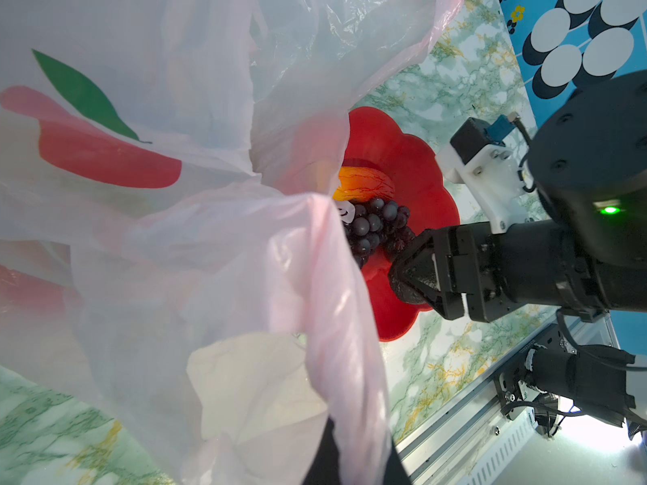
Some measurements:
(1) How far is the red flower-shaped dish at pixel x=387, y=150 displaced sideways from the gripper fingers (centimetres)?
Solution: 5.0 centimeters to the right
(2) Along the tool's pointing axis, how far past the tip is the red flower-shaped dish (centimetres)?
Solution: 30.9 centimeters
